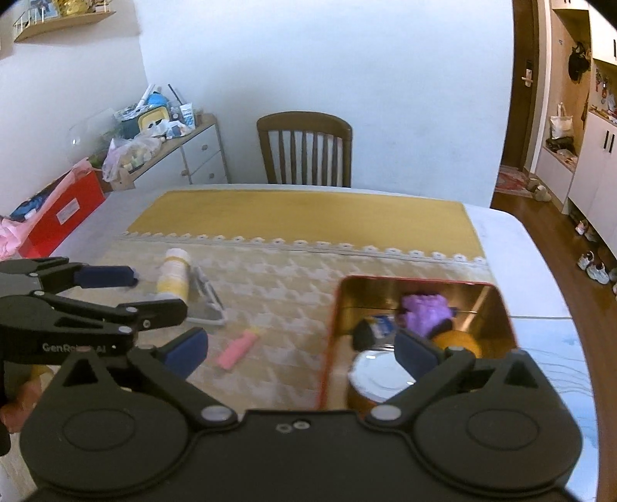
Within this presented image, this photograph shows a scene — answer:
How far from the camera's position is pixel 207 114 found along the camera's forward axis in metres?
1.119

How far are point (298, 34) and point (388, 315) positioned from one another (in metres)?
1.091

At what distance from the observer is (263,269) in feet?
1.313

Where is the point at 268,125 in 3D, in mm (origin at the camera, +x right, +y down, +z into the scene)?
(-137, -570, 1091)

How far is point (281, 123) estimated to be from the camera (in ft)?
3.499

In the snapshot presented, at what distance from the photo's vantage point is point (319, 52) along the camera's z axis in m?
0.883

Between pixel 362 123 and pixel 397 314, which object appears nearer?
pixel 397 314

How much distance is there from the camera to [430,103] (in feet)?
3.007

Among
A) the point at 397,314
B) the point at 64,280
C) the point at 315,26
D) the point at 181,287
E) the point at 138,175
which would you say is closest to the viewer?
the point at 64,280

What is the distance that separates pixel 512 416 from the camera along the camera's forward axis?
4.5 centimetres

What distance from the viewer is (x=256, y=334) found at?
0.309 metres

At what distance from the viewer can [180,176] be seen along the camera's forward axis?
3.120 ft

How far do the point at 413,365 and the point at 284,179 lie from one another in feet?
4.041

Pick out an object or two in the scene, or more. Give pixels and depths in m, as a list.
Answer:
- purple toy (424,311): 0.258 m
- cluttered cabinet (173,146): 0.892 m
- round silver-lidded can (380,374): 0.223 m
- wooden chair (304,148): 1.123 m
- table (513,239): 0.401 m
- red carton (62,216): 0.539 m

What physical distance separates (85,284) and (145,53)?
4.541 feet

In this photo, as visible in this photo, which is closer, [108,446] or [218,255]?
[108,446]

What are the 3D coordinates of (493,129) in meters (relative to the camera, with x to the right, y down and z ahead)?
(0.792, -0.556, 0.900)

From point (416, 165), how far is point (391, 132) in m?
0.182
